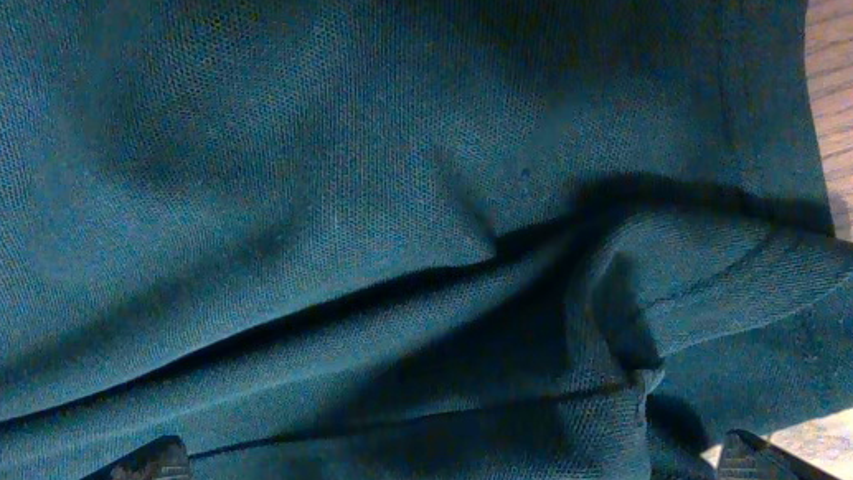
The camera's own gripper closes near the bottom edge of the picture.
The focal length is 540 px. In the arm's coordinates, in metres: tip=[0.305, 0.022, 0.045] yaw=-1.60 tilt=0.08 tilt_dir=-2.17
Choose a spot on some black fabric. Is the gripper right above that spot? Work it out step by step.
Black fabric: at (390, 236)
Where the gripper would land: (437, 326)
Gap right in the picture ≈ -0.012 m
Gap up in the picture ≈ 0.026 m
Picture right, in the arm's axes = (cos(yaw), sin(yaw)) = (cos(-1.60), sin(-1.60)) = (-0.029, -1.000)
Picture up, in the arm's axes = (-sin(yaw), cos(yaw)) = (1.000, -0.029)
Move = gap right × picture right + gap up × picture up = -0.012 × (-0.029, -1.000) + 0.026 × (1.000, -0.029) = (0.026, 0.011) m
Goal = tip + move = (0.305, 0.022) + (0.026, 0.011) = (0.331, 0.033) m
Distance to move = √(0.026² + 0.011²) = 0.028 m
Lined up (within 0.02 m)? 0.028 ≥ 0.02, so no
